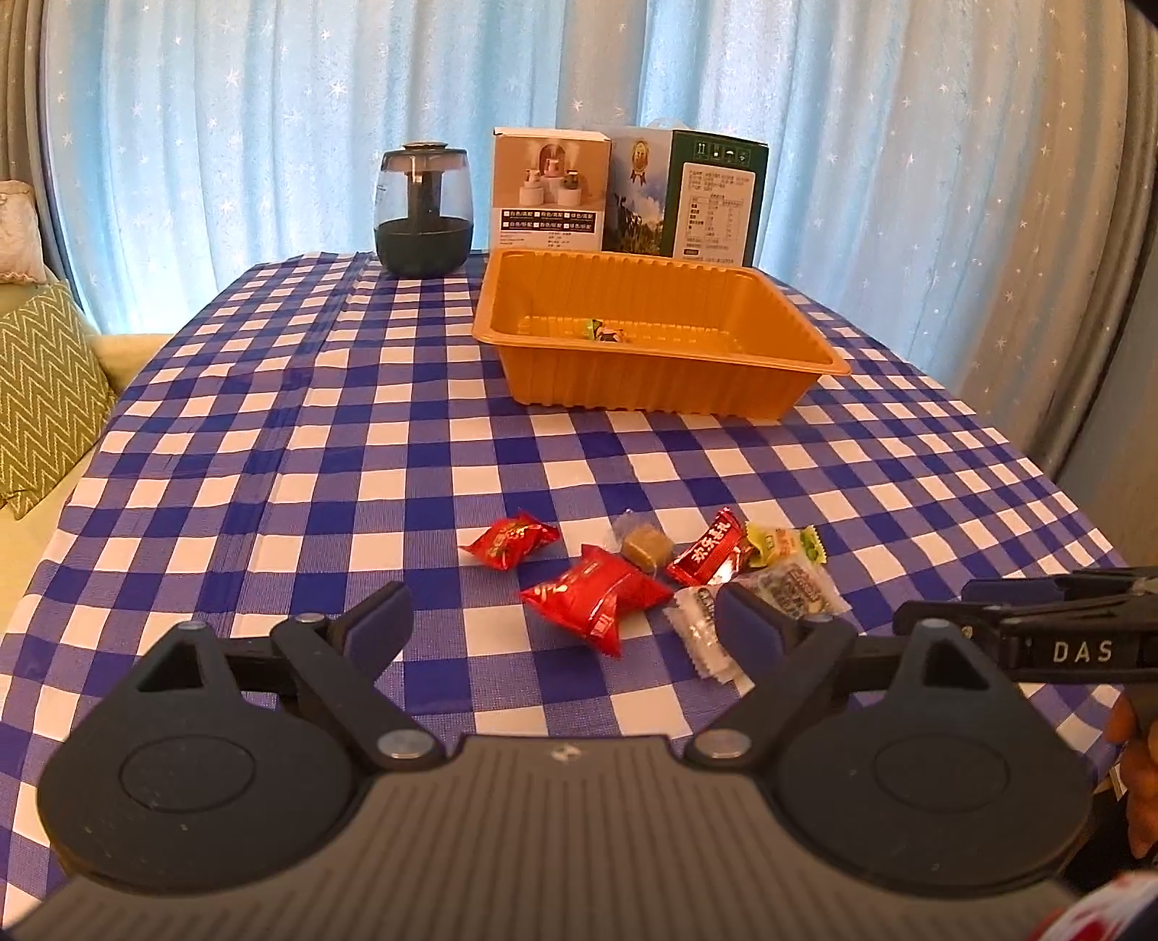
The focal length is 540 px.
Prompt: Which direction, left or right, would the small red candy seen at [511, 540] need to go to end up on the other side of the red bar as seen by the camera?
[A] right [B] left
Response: [A] right

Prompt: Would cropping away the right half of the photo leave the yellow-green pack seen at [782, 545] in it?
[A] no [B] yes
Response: [A] no

